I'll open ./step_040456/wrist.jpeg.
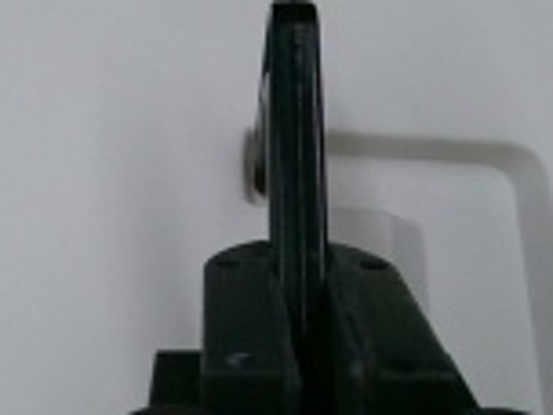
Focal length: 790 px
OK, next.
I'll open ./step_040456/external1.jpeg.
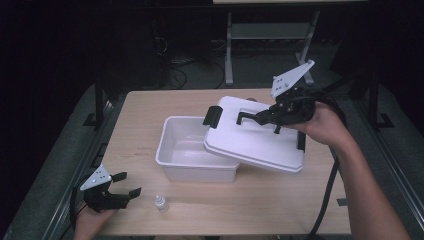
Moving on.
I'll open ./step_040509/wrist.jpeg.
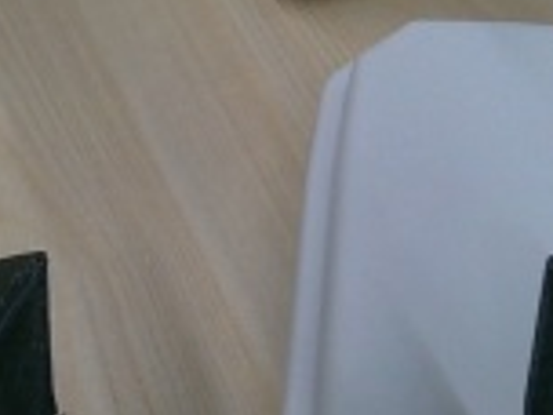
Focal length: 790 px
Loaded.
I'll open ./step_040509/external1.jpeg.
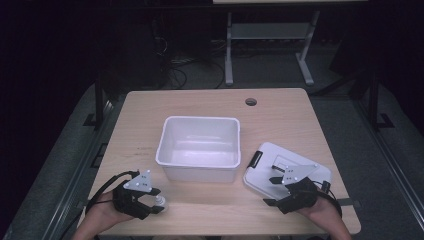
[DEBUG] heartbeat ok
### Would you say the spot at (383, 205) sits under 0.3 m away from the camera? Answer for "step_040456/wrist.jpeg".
Yes.

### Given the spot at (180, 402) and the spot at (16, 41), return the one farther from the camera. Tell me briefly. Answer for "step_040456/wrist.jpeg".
That's the spot at (16, 41).

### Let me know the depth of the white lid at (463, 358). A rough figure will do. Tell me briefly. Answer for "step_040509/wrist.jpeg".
It's roughly 0.13 m from the lens.

